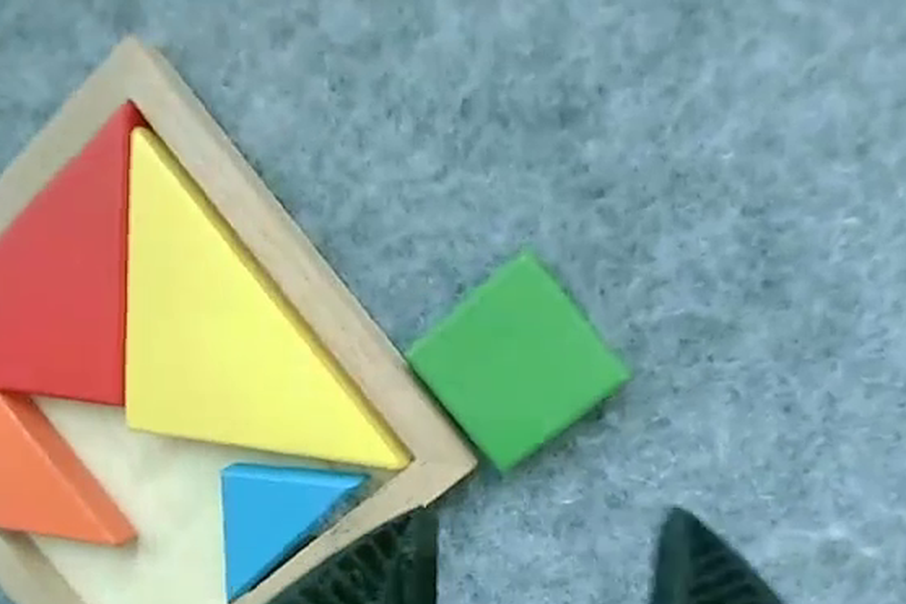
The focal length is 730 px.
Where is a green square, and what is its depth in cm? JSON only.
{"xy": [514, 360], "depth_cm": 15.8}
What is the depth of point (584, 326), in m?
0.155
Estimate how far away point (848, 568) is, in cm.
16.2
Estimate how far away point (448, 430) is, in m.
0.165
